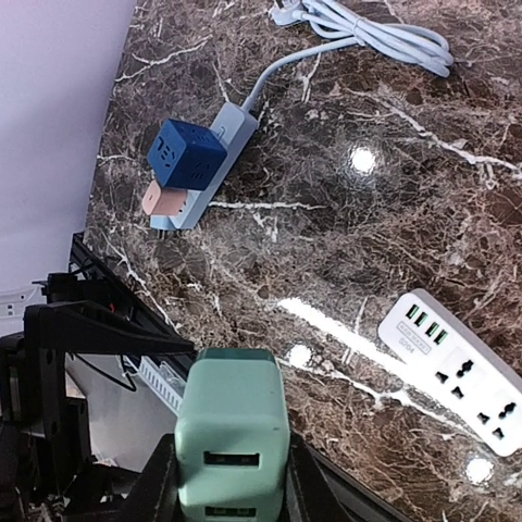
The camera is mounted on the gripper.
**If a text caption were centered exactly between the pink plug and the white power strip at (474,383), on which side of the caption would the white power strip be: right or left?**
right

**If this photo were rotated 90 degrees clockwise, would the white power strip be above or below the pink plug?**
below

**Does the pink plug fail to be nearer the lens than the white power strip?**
yes

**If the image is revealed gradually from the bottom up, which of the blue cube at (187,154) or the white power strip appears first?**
the white power strip

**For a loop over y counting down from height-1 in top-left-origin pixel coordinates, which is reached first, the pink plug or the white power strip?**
the white power strip

